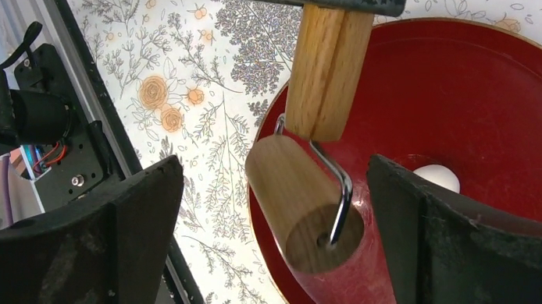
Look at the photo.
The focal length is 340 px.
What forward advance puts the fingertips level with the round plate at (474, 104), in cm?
11.5cm
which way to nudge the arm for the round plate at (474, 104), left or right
Right
